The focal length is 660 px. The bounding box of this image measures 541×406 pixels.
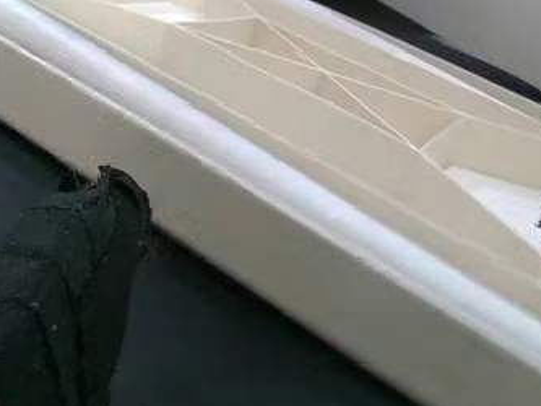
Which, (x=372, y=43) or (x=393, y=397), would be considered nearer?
(x=393, y=397)

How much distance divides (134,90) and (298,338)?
92 mm

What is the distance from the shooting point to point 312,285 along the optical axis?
182 millimetres

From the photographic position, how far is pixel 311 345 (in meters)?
0.189

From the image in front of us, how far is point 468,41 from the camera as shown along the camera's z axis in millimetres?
754

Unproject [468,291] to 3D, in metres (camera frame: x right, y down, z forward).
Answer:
(0.050, 0.022, 0.167)

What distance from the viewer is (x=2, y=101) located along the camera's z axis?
23.5 cm

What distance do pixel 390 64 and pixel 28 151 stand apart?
225 mm

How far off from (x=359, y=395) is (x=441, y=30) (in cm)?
68.4

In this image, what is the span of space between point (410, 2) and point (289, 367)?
723 millimetres

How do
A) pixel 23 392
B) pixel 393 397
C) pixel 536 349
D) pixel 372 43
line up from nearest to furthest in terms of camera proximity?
pixel 23 392
pixel 536 349
pixel 393 397
pixel 372 43

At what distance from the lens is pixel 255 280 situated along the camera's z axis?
19.2 cm

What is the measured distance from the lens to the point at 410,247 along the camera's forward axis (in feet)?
0.582

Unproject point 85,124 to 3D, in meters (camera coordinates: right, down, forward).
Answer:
(-0.059, -0.026, 0.213)

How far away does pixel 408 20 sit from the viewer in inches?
31.54

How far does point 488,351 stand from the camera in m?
0.158

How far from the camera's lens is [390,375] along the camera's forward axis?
0.582 feet

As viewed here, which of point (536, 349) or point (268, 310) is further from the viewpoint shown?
point (268, 310)

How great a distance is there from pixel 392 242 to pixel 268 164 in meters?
0.042

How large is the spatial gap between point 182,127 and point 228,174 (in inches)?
0.96

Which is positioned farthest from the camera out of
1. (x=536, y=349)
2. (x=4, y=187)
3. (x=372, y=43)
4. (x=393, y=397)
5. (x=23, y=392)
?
(x=372, y=43)

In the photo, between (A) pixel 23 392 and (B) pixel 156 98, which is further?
(B) pixel 156 98

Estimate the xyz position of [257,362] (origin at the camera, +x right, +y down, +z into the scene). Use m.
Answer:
(-0.003, 0.042, 0.180)
